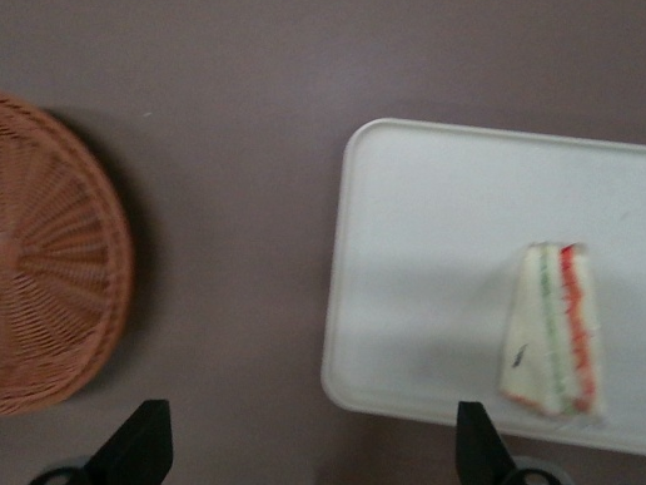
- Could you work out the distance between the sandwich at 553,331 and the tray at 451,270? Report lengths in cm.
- 10 cm.
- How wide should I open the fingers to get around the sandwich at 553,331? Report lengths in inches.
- 3 in.
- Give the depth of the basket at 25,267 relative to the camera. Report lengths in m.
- 0.46 m.
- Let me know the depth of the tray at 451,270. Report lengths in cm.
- 43 cm.
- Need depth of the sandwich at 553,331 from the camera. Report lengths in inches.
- 17 in.
